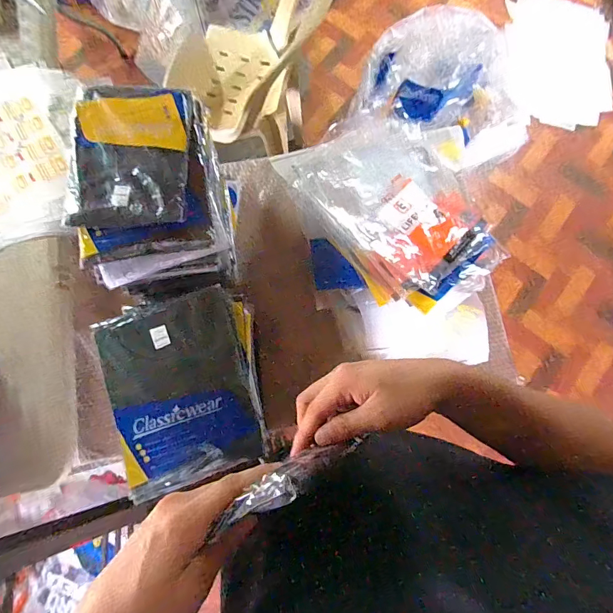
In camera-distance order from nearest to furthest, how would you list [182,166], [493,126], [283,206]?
1. [182,166]
2. [283,206]
3. [493,126]

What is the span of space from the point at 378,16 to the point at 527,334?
5.641 ft

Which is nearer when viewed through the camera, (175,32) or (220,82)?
(220,82)

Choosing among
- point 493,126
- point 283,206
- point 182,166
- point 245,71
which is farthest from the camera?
point 245,71

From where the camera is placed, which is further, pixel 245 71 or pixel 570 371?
pixel 570 371

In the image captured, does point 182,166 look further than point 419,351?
No

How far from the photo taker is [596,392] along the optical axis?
1.519 m

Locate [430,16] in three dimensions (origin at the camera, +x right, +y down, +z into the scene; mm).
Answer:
(367, -860, 1140)

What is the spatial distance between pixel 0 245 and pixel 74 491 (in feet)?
3.032

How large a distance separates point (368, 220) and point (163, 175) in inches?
13.84

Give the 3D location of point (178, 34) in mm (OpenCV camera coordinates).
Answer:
(-629, -1339, 1876)

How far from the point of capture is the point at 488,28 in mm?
1112

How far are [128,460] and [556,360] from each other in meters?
1.593

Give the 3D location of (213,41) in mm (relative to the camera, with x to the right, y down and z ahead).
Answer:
(-320, -915, 1316)

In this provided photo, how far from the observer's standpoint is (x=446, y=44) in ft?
3.681

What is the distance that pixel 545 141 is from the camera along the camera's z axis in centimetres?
181.0

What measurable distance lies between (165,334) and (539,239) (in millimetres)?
1639

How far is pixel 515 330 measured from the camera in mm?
1612

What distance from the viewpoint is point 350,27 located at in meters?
1.961

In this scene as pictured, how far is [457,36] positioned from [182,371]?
1.214 meters

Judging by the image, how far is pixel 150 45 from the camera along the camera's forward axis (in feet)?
6.159

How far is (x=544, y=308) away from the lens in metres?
1.624

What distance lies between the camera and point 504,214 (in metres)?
1.692
